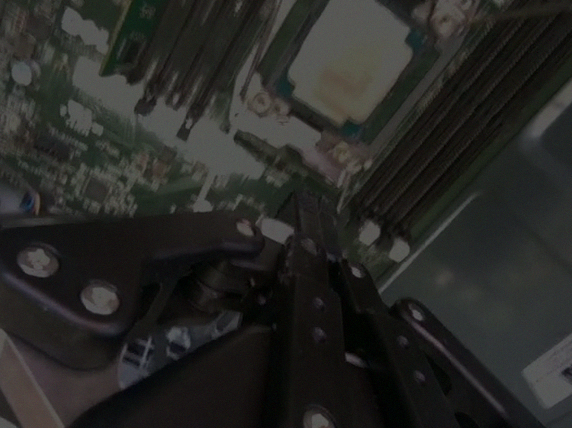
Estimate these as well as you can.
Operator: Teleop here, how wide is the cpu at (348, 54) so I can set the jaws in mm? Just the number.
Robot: 43
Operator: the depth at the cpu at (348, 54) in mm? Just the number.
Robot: 183
